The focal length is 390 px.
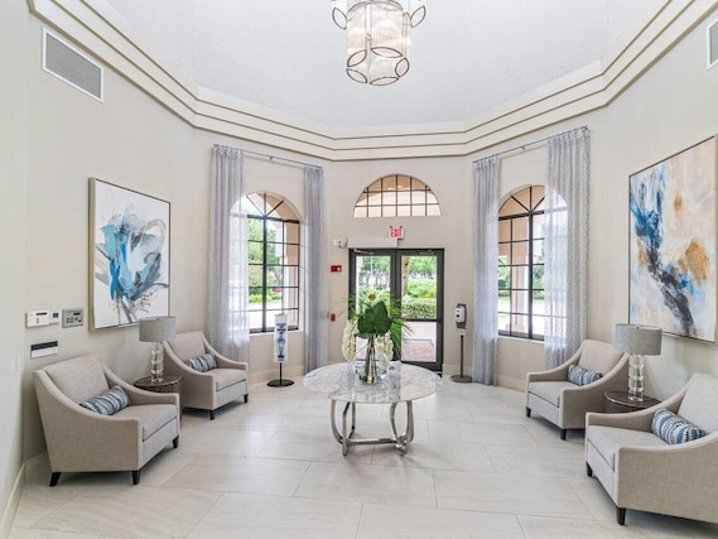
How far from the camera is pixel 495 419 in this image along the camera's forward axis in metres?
4.81

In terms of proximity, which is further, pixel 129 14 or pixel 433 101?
pixel 433 101

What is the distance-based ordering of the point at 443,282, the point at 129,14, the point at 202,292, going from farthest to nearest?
1. the point at 443,282
2. the point at 202,292
3. the point at 129,14

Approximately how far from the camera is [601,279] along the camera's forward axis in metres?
5.00

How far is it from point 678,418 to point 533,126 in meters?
4.31

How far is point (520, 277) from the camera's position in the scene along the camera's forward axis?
6.39 metres

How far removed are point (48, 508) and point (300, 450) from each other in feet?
6.64

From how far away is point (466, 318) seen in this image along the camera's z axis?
6.77m

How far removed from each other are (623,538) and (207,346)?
5.07 metres

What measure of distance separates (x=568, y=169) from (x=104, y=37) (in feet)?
19.0

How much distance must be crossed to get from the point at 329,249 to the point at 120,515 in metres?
4.95

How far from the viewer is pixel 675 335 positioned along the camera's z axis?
3579 mm

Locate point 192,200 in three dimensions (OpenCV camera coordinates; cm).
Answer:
(-246, -103, 585)

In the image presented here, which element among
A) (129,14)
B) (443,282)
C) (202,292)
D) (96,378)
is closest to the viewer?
(96,378)

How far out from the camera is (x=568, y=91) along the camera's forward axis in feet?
17.5

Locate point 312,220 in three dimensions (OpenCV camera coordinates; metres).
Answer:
(-0.82, -0.87, 6.95)

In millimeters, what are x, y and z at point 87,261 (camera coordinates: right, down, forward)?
(-2783, -78, 4079)

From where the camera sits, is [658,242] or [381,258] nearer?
[658,242]

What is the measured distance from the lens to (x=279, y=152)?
22.0ft

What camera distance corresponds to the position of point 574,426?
422 centimetres

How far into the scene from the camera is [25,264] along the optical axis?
3.41m

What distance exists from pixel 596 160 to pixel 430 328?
12.3ft
